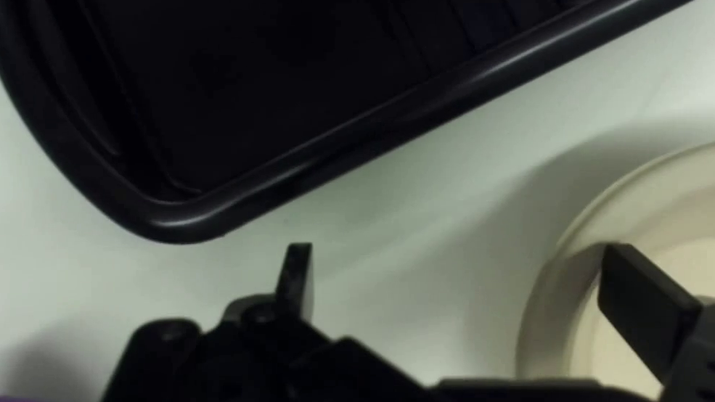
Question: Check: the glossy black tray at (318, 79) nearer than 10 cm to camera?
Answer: no

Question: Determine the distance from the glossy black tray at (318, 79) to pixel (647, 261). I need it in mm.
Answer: 123

